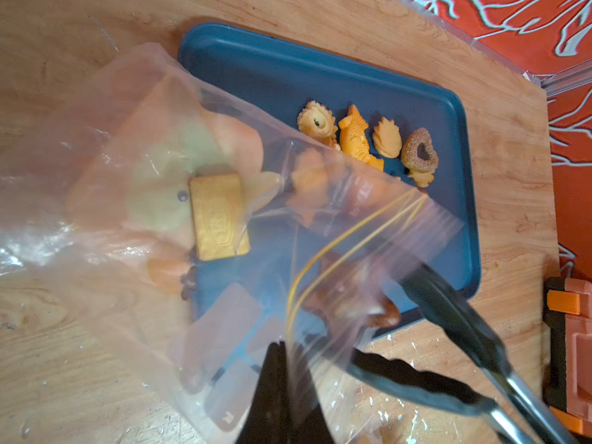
The range from the camera to the rectangular yellow cookie at [220, 215] is 18.7 centimetres.
The depth of the point at [275, 336] is 19.2 centimetres.
The range from the camera to the point at [234, 195] is 19.0 centimetres.
The point at [275, 336] lies at a distance from the rectangular yellow cookie at [220, 215] of about 9.7 centimetres.
